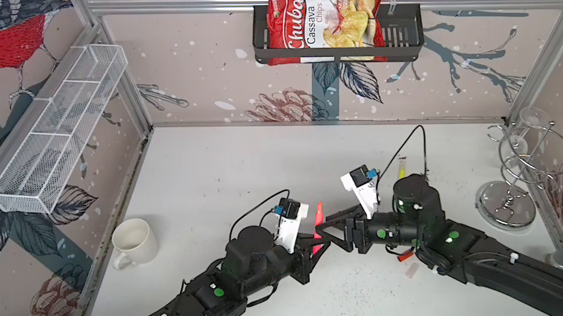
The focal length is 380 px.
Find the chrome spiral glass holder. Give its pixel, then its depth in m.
(537, 155), 1.141 m
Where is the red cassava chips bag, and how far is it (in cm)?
(299, 16), 89.1 cm
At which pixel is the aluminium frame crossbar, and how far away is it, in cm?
(96, 2), 93.7 cm
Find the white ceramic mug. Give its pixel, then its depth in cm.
(135, 241), 88.6 cm
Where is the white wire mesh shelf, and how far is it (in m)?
(36, 174), 0.717 m
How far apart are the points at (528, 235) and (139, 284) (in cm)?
96.7
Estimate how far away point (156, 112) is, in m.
1.242
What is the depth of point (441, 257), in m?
0.592
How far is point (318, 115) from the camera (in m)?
1.258
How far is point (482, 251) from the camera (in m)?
0.566
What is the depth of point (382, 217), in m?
0.682
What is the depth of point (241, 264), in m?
0.574
